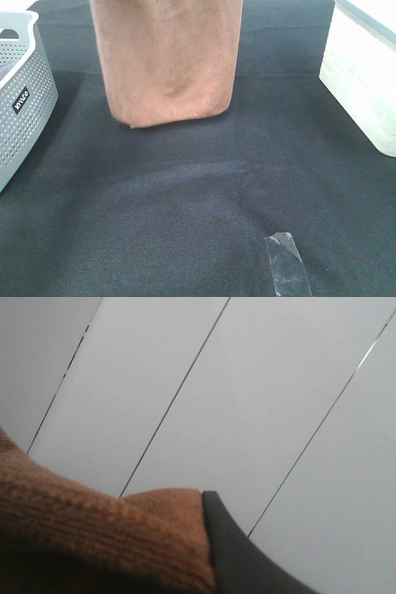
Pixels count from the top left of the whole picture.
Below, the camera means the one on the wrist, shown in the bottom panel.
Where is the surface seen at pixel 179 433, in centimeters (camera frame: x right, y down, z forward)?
(-5.0, -0.3, 84.2)

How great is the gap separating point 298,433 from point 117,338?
0.55 meters

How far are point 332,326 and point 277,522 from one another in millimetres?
490

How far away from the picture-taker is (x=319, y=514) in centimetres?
74.7

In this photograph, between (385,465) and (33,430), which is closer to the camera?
(385,465)

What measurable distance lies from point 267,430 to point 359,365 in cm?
25.6

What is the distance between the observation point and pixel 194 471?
83.6 centimetres

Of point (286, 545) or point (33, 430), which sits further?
point (33, 430)

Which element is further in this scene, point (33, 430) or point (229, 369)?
point (33, 430)

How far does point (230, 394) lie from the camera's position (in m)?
0.80

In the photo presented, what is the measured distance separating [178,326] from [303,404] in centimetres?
38.2

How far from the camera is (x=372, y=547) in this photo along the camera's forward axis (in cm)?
71.9

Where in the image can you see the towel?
[93,525]

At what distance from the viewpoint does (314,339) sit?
0.74 m

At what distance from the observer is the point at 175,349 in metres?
0.83

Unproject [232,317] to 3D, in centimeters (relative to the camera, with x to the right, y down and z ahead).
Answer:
(8.8, -29.6, 78.8)

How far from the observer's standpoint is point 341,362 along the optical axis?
730 mm

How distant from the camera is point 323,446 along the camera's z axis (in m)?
0.74
